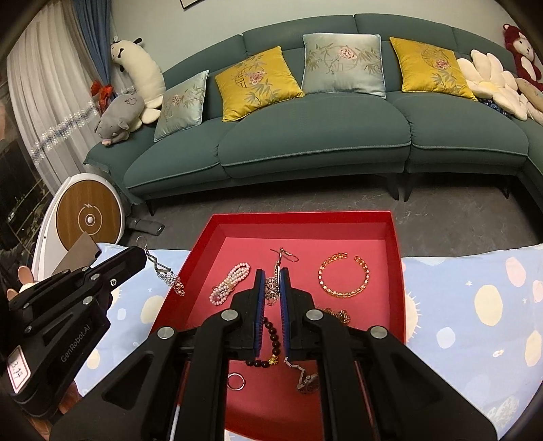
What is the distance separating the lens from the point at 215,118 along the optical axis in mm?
1054

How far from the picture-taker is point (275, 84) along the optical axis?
0.856 m

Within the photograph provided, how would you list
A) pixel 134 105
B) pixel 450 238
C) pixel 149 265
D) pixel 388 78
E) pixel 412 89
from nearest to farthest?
pixel 149 265
pixel 450 238
pixel 412 89
pixel 388 78
pixel 134 105

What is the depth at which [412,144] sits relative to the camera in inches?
21.23

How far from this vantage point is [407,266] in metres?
0.201

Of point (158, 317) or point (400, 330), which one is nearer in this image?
point (400, 330)

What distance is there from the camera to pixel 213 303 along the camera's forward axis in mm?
238

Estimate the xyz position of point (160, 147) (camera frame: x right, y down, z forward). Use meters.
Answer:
(-0.601, -0.392, 0.969)

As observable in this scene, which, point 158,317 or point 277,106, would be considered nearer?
point 158,317

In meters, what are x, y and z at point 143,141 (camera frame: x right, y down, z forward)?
(-0.836, -0.508, 1.102)

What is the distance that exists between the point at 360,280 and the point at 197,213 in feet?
3.433

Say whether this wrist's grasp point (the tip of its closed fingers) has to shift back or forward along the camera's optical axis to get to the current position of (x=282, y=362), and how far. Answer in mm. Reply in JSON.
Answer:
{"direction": "forward", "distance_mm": 42}

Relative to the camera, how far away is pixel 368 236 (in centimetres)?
24.1

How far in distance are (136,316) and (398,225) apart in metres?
0.838

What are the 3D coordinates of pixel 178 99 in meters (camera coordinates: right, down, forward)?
(-0.563, -0.729, 1.015)

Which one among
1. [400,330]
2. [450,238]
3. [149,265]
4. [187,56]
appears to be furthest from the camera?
[187,56]

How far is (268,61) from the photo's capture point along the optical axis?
86.5 cm

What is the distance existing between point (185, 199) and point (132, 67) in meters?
1.275

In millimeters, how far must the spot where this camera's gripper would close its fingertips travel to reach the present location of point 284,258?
136

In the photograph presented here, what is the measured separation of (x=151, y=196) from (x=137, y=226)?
25.0cm

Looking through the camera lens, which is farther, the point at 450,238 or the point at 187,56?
the point at 187,56

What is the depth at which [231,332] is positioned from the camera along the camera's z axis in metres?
0.072

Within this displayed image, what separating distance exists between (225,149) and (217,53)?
2.898 feet

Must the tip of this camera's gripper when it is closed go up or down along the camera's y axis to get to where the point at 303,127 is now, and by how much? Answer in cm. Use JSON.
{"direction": "up", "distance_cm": 34.8}

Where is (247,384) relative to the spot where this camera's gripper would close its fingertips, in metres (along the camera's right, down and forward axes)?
(-0.025, 0.126, 0.030)

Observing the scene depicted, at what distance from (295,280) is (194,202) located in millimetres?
1105

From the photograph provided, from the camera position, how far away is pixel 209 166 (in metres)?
0.784
